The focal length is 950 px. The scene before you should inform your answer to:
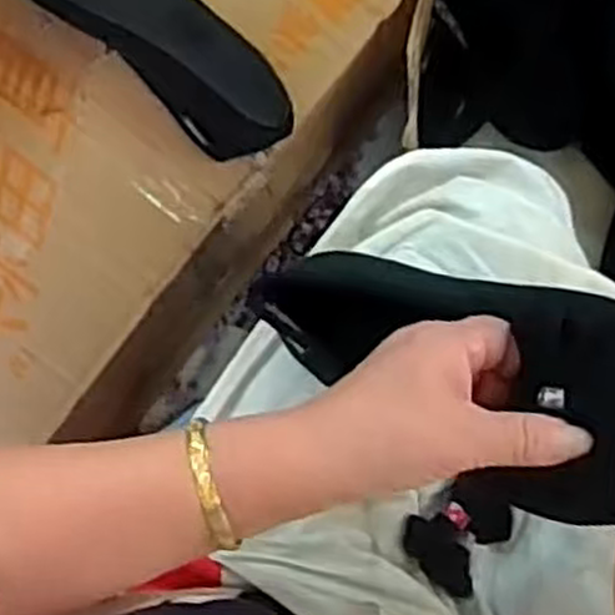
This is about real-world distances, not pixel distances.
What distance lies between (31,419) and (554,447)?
17.60 inches

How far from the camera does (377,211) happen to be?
604 mm

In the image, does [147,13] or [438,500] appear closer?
[438,500]

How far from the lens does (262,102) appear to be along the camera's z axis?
2.329 ft

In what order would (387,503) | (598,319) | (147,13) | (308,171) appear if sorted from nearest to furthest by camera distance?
1. (598,319)
2. (387,503)
3. (147,13)
4. (308,171)

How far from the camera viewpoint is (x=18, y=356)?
72.3cm

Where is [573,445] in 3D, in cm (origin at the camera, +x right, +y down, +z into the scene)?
(11.6, 6.1, 42.5)

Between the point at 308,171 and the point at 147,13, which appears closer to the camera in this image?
the point at 147,13

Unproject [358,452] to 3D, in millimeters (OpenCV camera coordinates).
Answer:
(21, 61, 398)

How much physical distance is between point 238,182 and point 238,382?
0.213 metres

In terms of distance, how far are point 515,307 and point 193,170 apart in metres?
0.368

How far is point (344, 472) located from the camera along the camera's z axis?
1.312 feet

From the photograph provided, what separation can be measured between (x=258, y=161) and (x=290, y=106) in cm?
5.3

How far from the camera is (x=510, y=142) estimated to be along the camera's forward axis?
3.204ft

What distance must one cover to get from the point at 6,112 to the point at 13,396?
22.0cm

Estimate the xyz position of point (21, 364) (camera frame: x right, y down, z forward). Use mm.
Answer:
(-221, 44, 723)

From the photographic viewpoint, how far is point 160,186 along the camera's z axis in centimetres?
74.6

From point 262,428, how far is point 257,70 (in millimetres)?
388

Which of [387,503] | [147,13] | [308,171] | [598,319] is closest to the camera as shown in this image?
[598,319]

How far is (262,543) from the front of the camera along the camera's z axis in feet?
1.858

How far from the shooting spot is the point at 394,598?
0.556 meters

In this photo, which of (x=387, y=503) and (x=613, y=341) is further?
(x=387, y=503)

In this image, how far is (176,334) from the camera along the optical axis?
0.888 metres
